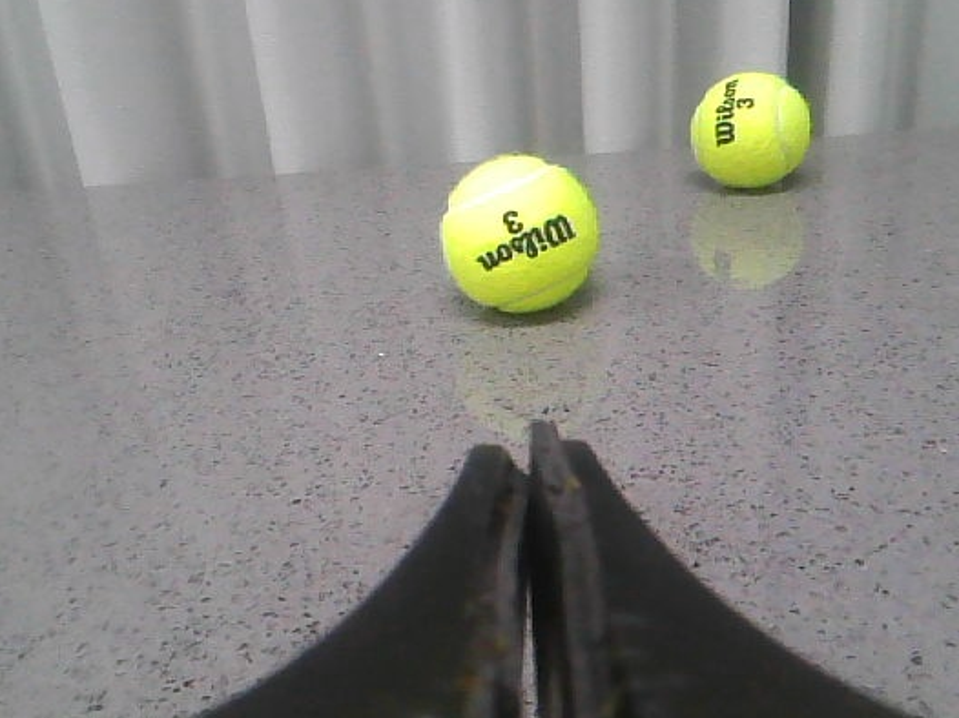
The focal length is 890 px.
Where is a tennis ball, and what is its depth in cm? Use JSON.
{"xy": [520, 234], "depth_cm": 35.5}
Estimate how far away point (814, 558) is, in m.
0.23
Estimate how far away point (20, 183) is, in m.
0.67
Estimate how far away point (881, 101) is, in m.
0.65
